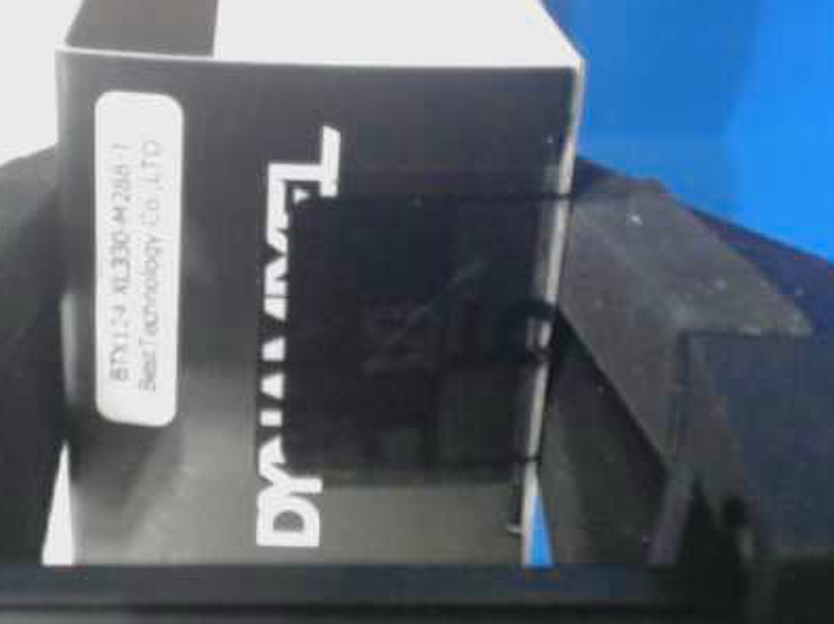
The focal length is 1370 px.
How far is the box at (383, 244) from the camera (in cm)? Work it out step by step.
Actual size ≈ 4.5 cm
Edges: (68, 244), (559, 244)
Apparent size = 559 − 68 = 491 px
Depth = focal length × actual size ÷ apparent size = 1370 × 4.5 ÷ 491 = 12.6 cm
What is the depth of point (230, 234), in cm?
12.3
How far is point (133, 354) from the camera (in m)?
0.128
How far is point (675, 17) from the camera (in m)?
0.334
